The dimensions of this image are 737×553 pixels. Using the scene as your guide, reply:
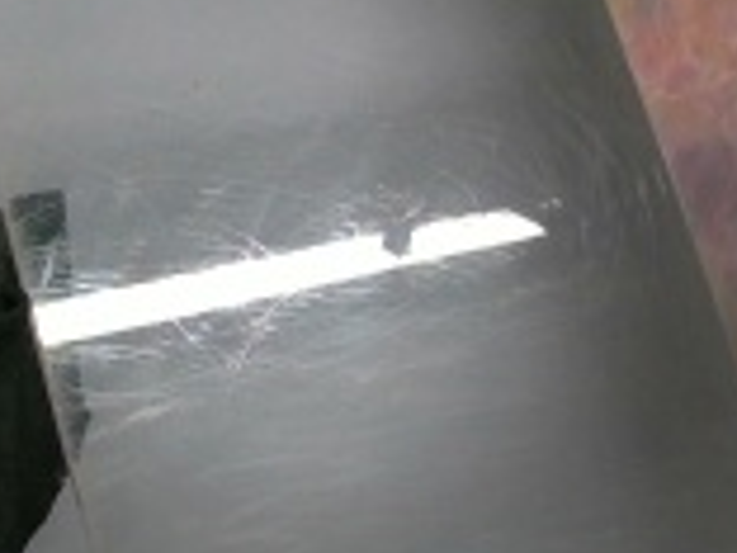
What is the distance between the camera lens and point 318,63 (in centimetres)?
11.9

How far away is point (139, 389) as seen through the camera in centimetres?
10.1

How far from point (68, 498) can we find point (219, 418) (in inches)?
0.65

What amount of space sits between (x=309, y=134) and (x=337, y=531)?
4.3 centimetres

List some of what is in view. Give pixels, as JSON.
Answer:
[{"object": "clear sheet", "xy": [351, 408]}]

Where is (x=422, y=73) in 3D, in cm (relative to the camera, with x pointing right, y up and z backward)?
(0.7, 2.5, -12.7)

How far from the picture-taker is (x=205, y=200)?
0.11 metres

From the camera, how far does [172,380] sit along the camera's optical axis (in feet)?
0.34

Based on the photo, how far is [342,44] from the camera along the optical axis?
124mm

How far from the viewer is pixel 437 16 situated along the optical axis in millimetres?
134

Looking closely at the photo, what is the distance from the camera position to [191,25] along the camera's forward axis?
0.12 metres

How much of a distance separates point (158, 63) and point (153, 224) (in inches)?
0.93

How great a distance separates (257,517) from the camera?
0.10 m

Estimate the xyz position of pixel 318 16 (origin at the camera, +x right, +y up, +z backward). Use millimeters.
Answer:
(-6, 32, -128)
